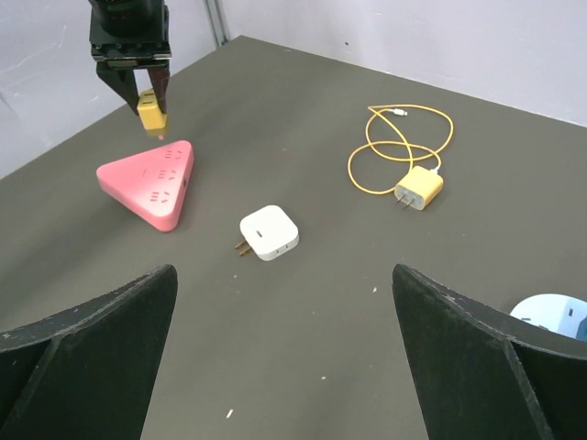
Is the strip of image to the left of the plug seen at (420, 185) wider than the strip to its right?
yes

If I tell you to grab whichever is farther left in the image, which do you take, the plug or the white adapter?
the white adapter

